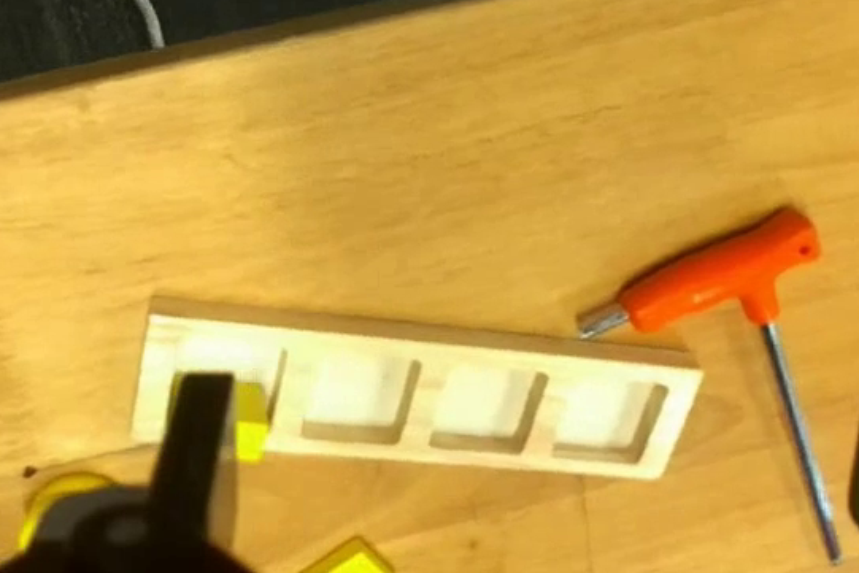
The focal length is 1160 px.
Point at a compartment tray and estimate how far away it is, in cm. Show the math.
Location: (424, 400)
Endpoints: (140, 369), (687, 423)
Span in pixels = √((687 − 140)² + (423 − 369)²) = 550 px
Actual span ≈ 21.5 cm
Distance from the camera = focal length × actual span / span in pixels = 1160 × 21.5 / 550 = 45.3 cm
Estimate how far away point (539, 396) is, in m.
0.448
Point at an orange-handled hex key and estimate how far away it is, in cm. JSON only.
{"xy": [720, 273], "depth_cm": 42.9}
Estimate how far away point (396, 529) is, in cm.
48.1
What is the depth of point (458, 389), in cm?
44.7
